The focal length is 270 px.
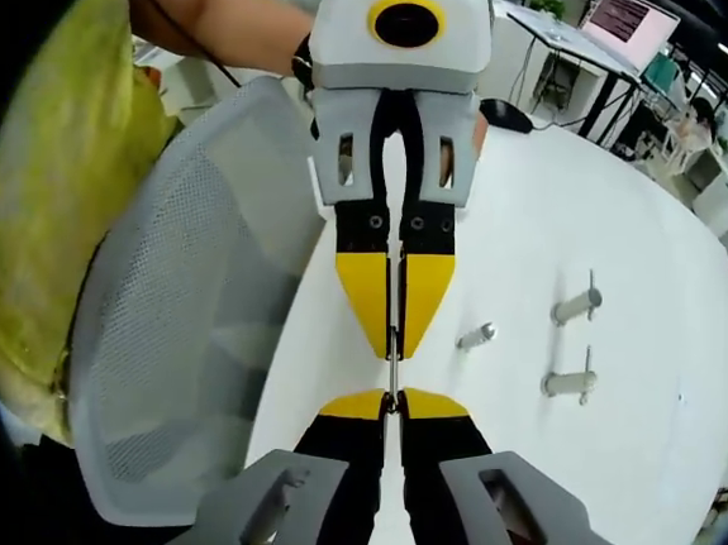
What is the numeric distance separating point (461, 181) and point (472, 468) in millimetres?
109

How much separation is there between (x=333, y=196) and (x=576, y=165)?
450 mm

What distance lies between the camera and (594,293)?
0.569 ft

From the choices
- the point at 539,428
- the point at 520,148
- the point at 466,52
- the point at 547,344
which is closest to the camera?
the point at 466,52

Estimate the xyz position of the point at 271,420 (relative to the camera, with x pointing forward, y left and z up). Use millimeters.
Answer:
(213, 89, -137)

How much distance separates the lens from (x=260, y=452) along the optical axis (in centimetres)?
20.0

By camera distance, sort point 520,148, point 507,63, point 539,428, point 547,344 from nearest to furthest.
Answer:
1. point 539,428
2. point 547,344
3. point 520,148
4. point 507,63

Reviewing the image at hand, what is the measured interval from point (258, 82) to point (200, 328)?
228 mm

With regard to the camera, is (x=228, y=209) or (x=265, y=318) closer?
(x=228, y=209)

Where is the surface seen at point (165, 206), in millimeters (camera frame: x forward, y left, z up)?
(163, 157, 50)

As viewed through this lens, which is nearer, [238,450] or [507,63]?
[238,450]

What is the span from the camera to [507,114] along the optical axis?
340mm

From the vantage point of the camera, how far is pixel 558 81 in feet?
4.41

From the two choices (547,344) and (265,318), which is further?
(265,318)

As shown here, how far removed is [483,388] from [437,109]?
0.23m

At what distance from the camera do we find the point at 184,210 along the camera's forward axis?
0.18 m

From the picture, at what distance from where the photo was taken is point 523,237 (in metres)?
0.27

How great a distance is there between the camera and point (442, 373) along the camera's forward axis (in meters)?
0.22

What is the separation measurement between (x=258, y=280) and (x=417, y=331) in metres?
0.20

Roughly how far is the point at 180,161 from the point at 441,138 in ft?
0.64

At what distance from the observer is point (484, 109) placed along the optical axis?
346mm

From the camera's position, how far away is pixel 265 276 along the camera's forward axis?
0.909 ft

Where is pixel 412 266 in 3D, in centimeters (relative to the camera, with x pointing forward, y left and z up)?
(11.8, -2.1, 0.3)
